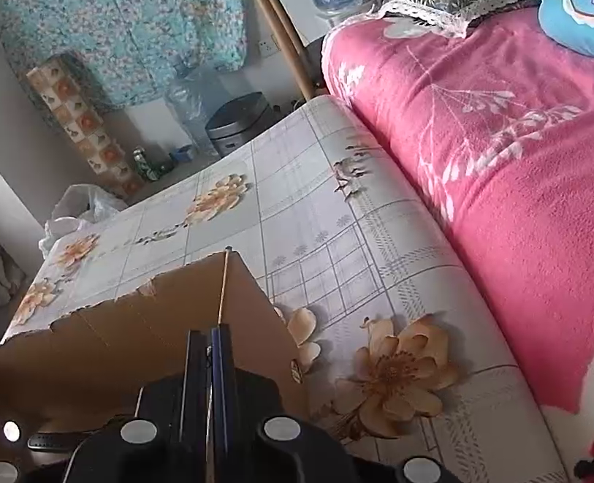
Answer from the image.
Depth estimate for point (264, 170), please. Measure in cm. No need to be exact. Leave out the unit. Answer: 60
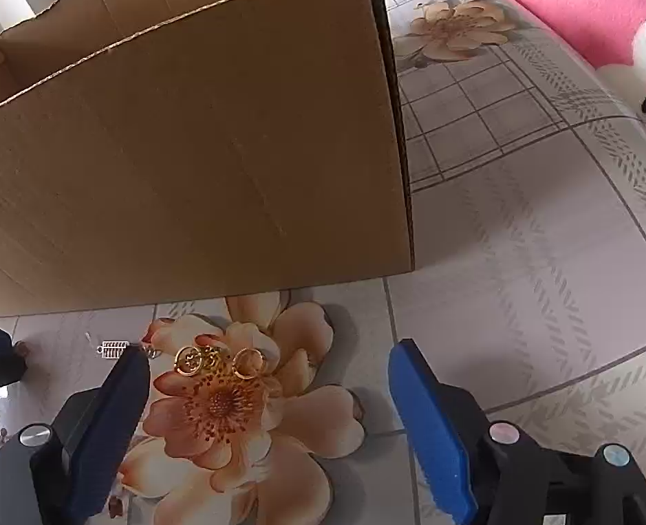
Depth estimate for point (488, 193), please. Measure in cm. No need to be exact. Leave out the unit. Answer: 16
